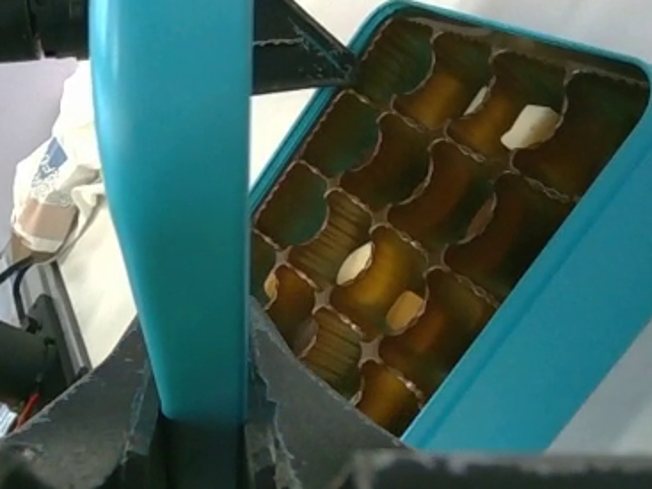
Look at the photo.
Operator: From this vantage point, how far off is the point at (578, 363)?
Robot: Estimated at 0.276 meters.
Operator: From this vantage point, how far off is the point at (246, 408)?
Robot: Estimated at 0.093 meters.
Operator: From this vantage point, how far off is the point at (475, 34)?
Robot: Estimated at 0.333 meters.
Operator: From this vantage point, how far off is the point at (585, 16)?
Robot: Estimated at 0.368 meters.
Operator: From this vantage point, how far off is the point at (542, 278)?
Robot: Estimated at 0.255 meters.
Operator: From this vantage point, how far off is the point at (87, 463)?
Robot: Estimated at 0.069 meters.
